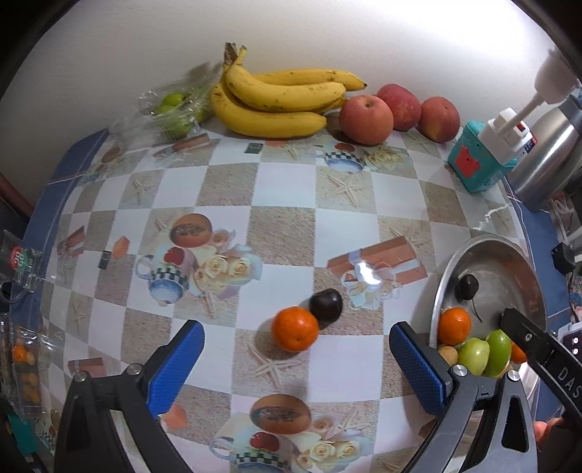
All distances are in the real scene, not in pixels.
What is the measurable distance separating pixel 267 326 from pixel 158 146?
0.32 metres

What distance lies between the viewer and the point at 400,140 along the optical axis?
0.885 feet

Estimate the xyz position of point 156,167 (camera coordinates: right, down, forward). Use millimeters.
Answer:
(-193, -124, 249)

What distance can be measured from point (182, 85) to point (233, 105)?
0.17m

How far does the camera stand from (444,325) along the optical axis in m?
0.16

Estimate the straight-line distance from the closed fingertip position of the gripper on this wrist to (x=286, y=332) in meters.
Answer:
0.03

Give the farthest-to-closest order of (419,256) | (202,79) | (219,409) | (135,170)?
(202,79), (135,170), (419,256), (219,409)

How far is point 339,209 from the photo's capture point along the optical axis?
22.1 cm

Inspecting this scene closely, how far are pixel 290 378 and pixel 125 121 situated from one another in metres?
0.46

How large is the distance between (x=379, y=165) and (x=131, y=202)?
1.055 ft

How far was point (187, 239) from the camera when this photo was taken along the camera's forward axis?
8.39 inches

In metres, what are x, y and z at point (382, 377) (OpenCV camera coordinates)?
(0.078, 0.107, 0.165)

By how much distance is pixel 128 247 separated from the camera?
21.0cm

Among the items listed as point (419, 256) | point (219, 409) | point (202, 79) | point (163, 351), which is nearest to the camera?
point (163, 351)

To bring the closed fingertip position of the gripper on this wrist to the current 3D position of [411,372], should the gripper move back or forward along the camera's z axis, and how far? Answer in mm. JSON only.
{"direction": "back", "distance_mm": 51}

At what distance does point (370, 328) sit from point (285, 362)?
0.08m

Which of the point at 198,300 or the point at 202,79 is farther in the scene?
the point at 202,79

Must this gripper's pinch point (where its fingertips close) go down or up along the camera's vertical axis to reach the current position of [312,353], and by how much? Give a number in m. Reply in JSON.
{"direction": "down", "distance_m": 0.047}

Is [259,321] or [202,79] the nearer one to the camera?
[259,321]

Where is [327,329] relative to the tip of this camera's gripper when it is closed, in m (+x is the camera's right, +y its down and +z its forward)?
(0.028, 0.028, 0.052)

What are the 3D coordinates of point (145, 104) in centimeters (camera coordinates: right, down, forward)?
(-28.3, -28.9, 27.8)

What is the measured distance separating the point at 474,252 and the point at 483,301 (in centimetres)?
6.0

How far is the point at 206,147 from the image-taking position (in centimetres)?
26.0

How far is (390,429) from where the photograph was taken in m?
0.14

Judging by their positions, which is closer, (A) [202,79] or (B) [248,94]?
(B) [248,94]

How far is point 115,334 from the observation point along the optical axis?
0.17 metres

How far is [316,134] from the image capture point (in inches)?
10.59
